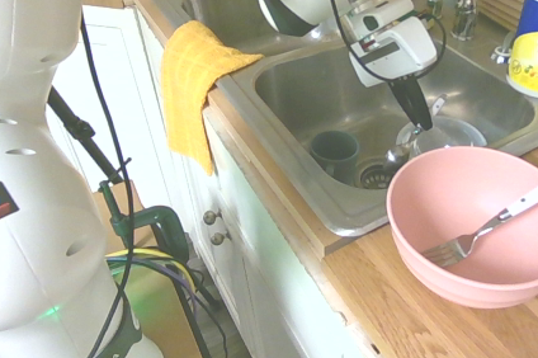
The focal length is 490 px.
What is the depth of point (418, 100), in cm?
79.2
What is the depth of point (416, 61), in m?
0.70
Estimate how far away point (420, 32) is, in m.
0.71
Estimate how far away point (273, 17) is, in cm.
66.1
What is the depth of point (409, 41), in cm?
69.9
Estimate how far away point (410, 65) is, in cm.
72.1
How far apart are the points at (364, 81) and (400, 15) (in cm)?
18.3
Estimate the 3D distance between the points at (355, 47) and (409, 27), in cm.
14.3
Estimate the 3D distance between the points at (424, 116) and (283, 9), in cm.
29.5
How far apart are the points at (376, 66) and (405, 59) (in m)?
0.09
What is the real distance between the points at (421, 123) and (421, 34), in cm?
15.9
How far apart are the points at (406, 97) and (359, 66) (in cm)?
11.0
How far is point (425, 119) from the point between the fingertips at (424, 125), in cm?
1.3
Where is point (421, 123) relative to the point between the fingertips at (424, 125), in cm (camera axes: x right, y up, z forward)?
-0.7, 0.2, -1.3
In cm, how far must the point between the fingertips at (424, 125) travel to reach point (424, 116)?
1.9
